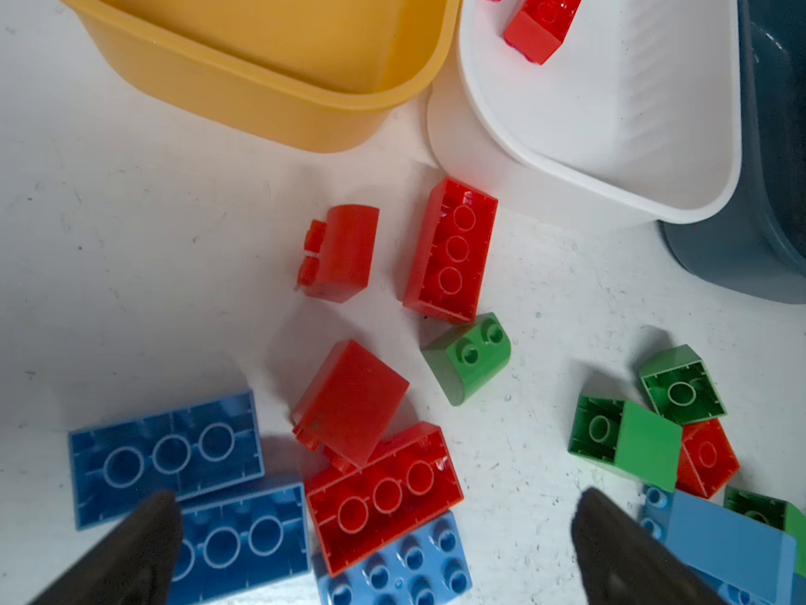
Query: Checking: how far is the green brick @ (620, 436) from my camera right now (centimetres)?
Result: Its depth is about 20.2 centimetres.
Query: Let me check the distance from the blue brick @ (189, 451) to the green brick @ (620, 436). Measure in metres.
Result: About 0.198 metres, straight-line.
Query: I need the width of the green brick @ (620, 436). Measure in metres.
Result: About 0.033 metres across.
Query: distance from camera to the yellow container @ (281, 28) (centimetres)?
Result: The yellow container @ (281, 28) sits about 21.8 centimetres away.
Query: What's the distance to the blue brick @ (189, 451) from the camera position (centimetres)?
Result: About 15.5 centimetres from the camera.
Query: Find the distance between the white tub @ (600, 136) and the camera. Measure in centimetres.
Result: It's about 27.0 centimetres away.
